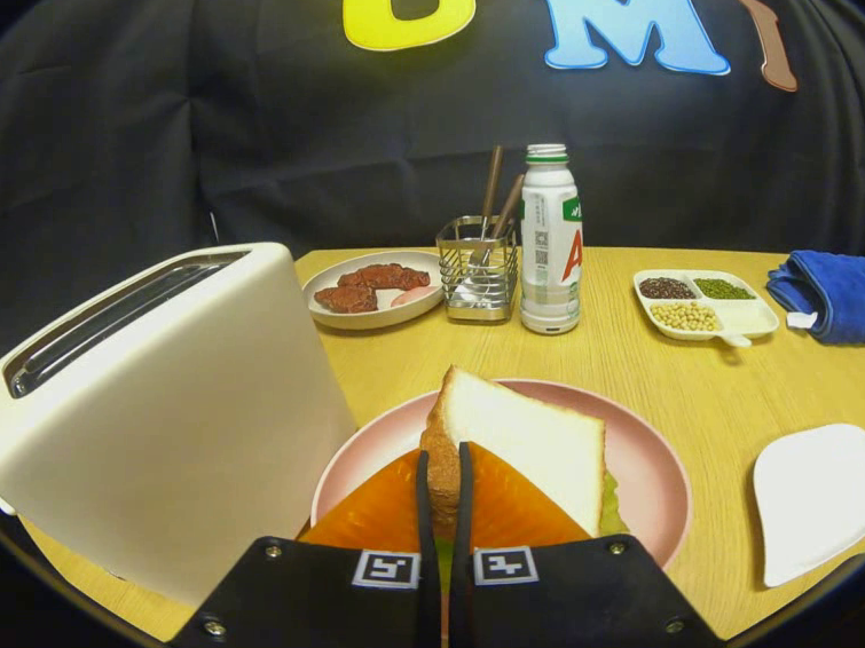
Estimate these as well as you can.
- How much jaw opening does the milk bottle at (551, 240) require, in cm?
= 5.8
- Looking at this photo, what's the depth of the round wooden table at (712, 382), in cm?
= 26.8
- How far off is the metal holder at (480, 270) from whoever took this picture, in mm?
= 411
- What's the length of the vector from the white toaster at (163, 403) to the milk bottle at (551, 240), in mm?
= 324
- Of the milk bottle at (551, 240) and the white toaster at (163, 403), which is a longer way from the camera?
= milk bottle
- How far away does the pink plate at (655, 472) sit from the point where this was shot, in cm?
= 18.6
